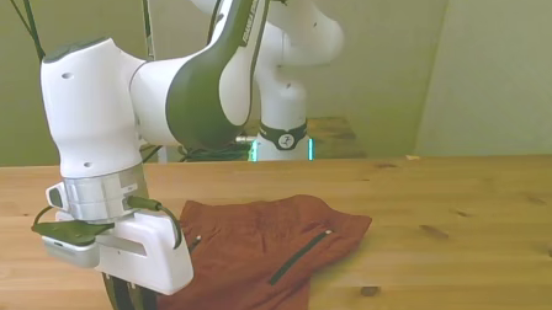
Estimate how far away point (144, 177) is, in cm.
52.4
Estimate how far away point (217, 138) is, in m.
0.500
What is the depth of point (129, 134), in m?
0.500
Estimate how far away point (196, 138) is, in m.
0.495
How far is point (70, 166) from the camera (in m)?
0.490
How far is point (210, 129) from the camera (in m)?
0.489
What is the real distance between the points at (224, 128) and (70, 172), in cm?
16.1
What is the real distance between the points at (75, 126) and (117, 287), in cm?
20.7
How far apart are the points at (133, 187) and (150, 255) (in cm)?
7.4
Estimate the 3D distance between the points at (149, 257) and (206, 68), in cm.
19.6
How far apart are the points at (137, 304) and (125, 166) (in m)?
0.160
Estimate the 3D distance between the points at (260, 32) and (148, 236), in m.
0.274
